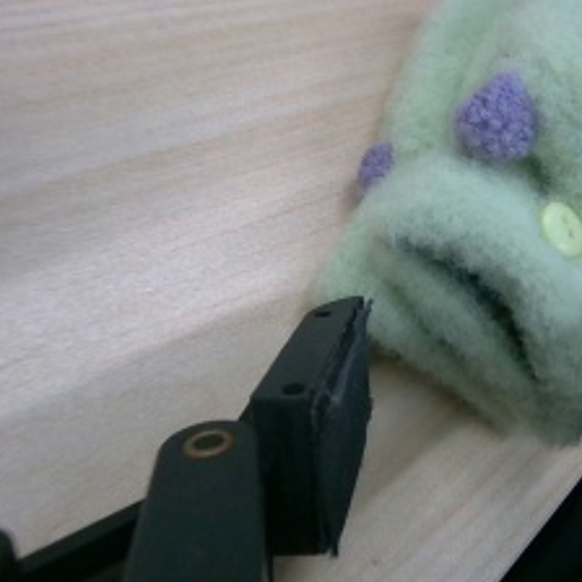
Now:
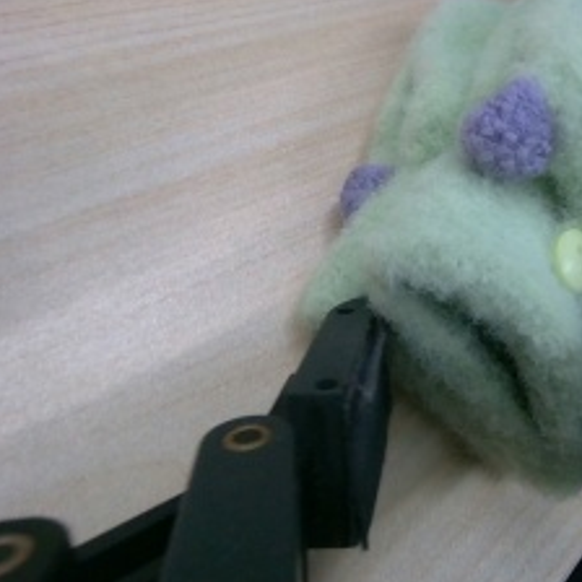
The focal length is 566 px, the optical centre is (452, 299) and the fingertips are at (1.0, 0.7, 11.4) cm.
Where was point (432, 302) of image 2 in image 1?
[431, 261]
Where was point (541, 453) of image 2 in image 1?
[537, 401]
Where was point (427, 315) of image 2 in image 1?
[427, 275]
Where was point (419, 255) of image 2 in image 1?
[415, 216]
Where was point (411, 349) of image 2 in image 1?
[414, 308]
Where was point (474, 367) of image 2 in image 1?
[471, 324]
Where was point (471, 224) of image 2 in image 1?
[461, 192]
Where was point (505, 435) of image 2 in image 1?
[502, 386]
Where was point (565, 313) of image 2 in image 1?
[556, 264]
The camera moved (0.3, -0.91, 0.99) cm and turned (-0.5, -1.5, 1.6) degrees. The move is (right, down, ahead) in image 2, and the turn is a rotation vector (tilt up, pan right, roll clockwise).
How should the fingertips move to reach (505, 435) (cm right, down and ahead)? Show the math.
Match in image 1: (502, 386)
Lens distortion: small
Without the rotation = (502, 386) rotated by (0.5, 1.5, -1.6) degrees = (519, 380)
Parallax in y = 380 − 435 = -55 px
Pixels from centre = 380 − 299 = 81 px
Depth = (focal length × move down − pixels from centre × move ahead) / parallax = (566 × (-0.91) − 81 × 0.99) / (-55) = (-515.06 − 80.19) / (-55) = -595.25 / (-55) = 10.8 cm
Right of the camera = (x − centre x) × depth / focal length = (505 − 452) × 10.8 / 566 = 1.0 cm
Down from the camera = (y − centre y) × depth / focal length = (435 − 299) × 10.8 / 566 = 2.6 cm
From the fingertips = (right, down, depth) − fingertips = (1.0, 2.6, 10.8) − (1.0, 0.7, 11.4) = (0.0, 1.9, -0.6) cm
Is that point where the fingertips would close? maybe
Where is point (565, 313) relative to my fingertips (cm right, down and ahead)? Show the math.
Match in image 1: (556, 264)
Lens distortion: small
Without the rotation = (556, 264) rotated by (0.5, 1.5, -1.6) degrees = (570, 256)
Parallax in y = 256 − 313 = -57 px
Pixels from centre = 256 − 299 = -43 px
Depth = (focal length × move down − pixels from centre × move ahead) / parallax = (566 × (-0.91) − (-43) × 0.99) / (-57) = (-515.06 − (-42.57)) / (-57) = -472.49 / (-57) = 8.3 cm
Right of the camera = (x − centre x) × depth / focal length = (565 − 452) × 8.3 / 566 = 1.7 cm
Down from the camera = (y − centre y) × depth / focal length = (313 − 299) × 8.3 / 566 = 0.2 cm
From the fingertips = (right, down, depth) − fingertips = (1.7, 0.2, 8.3) − (1.0, 0.7, 11.4) = (0.7, -0.5, -3.1) cm
Is that point where the fingertips would close? maybe
